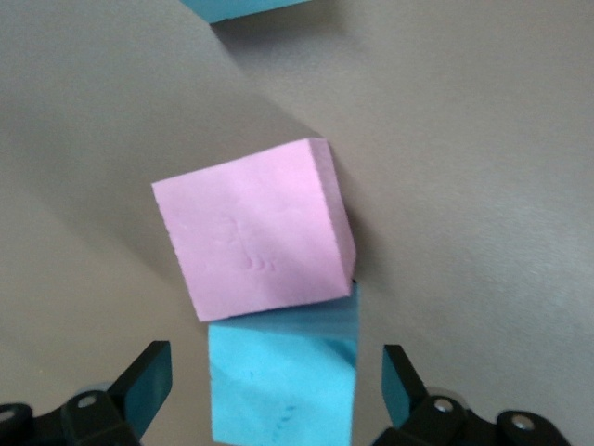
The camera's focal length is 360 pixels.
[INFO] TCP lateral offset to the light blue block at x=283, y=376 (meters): right 0.004
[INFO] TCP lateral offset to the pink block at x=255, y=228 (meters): left 0.006
